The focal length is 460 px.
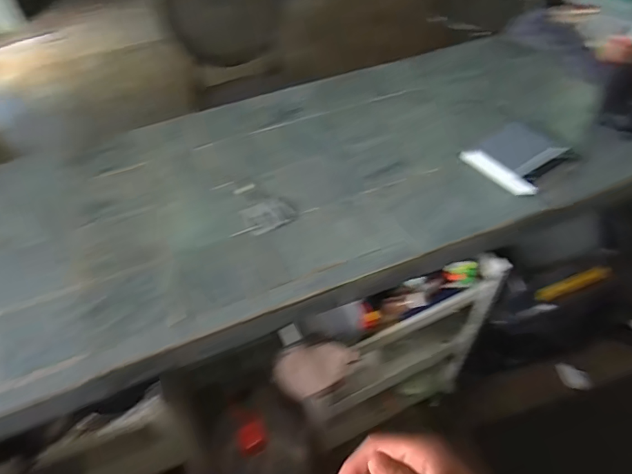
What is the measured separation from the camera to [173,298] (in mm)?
831

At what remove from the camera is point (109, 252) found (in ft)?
2.942

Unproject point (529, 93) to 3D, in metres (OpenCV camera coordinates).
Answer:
(0.510, -0.345, 1.108)

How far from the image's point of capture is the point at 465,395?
63.16 inches

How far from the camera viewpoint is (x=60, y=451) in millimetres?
869

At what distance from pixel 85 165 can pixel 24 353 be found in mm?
363

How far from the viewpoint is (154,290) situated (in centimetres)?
87.8

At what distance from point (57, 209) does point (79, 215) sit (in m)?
0.042

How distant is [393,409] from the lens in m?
1.372

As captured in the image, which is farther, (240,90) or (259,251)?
(240,90)

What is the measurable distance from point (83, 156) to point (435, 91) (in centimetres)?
79.2

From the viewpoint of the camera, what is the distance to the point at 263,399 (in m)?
1.414

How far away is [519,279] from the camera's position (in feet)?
3.654

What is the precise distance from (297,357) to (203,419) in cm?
60.0

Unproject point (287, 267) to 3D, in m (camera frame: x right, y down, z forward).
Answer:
(-0.053, 0.058, 0.878)

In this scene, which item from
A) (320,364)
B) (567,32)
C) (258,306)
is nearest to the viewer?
(258,306)

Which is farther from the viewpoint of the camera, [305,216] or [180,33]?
[180,33]

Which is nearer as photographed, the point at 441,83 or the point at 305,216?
the point at 305,216

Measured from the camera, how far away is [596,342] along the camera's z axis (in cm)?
155.0

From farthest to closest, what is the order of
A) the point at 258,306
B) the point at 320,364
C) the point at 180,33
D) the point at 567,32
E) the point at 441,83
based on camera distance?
the point at 180,33
the point at 567,32
the point at 441,83
the point at 320,364
the point at 258,306

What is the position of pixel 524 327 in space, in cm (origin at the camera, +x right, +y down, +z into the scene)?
(53.1, 23.1, 117.9)

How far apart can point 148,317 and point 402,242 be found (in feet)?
1.588

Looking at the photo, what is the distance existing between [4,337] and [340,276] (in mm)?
581
